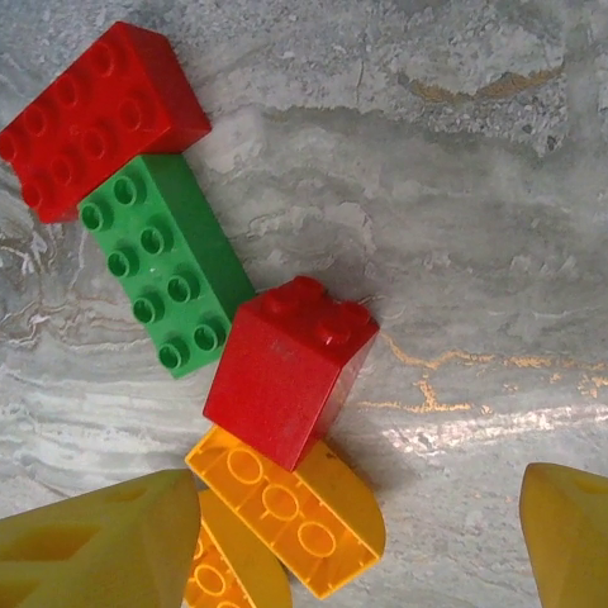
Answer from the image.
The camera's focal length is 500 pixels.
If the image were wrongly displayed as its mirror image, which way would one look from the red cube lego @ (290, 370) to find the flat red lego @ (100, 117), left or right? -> right
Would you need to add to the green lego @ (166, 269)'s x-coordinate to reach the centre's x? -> yes
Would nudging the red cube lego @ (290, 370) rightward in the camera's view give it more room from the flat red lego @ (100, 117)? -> yes
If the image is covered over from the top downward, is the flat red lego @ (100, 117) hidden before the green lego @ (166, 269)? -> yes
